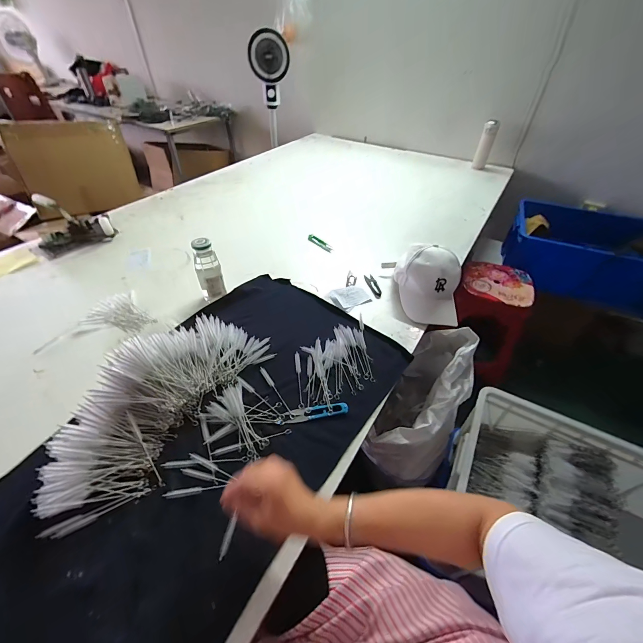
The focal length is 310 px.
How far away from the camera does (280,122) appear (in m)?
1.812

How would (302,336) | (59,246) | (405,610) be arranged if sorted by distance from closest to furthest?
(405,610), (302,336), (59,246)

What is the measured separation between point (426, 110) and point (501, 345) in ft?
3.617

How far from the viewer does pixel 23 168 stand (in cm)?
138.6

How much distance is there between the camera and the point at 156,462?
486 mm

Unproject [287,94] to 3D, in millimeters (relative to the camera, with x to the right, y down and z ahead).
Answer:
(-193, -1268, 1707)

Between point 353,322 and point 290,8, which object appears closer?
point 353,322

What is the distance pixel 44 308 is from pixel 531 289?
4.795ft

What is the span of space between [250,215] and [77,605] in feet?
3.230

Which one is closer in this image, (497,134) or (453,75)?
(453,75)

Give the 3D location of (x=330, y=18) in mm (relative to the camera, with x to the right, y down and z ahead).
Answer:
(42, -1415, 1429)

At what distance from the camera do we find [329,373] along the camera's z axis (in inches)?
24.56

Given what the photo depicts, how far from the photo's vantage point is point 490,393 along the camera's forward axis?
2.614ft

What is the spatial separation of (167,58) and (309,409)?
257.5 centimetres

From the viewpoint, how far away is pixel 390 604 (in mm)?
414

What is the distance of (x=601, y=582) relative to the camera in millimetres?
222

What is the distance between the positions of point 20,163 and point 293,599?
6.402 ft

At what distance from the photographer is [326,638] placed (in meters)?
0.403

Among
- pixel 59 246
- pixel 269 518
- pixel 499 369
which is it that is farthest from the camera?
pixel 499 369

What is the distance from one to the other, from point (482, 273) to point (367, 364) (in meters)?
0.811

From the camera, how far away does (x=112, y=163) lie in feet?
5.270

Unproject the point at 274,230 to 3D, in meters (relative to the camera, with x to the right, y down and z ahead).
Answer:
(-0.156, -0.300, 1.011)
